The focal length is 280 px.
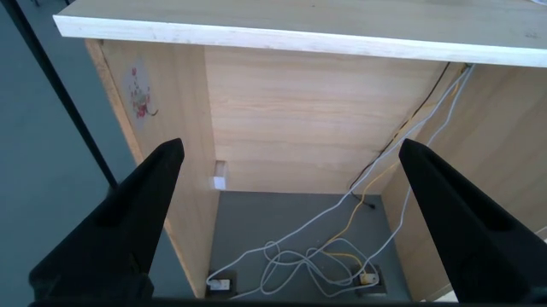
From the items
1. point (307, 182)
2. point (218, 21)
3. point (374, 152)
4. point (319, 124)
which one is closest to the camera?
point (218, 21)

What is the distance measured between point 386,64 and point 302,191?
0.641 m

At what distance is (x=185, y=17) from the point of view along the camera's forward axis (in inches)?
9.47

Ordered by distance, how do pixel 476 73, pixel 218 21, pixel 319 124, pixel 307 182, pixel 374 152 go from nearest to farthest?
pixel 218 21 < pixel 476 73 < pixel 319 124 < pixel 374 152 < pixel 307 182

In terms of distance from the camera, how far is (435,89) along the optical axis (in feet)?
2.893

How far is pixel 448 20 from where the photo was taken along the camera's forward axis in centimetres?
27.9

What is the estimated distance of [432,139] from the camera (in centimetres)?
95.8

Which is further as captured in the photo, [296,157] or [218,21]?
[296,157]

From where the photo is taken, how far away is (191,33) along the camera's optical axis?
0.235 meters

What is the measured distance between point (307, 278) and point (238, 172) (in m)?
0.480

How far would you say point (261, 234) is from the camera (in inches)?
45.03

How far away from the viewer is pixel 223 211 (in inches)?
46.90

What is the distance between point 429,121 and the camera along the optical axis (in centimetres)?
95.8

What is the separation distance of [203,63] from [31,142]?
99.5cm

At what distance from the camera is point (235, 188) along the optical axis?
1.244 meters

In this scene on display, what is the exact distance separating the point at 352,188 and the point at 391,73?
0.554 metres

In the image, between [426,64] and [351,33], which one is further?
[426,64]

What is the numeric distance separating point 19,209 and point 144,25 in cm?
135.7

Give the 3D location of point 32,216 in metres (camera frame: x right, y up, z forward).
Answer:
(-0.982, -0.227, 1.157)

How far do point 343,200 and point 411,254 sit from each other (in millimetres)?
332

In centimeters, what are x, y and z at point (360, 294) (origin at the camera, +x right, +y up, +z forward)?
(30.7, -49.3, 105.3)

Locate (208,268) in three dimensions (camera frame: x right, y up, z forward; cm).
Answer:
(-24.1, -38.8, 102.8)

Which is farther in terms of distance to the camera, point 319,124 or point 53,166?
point 53,166
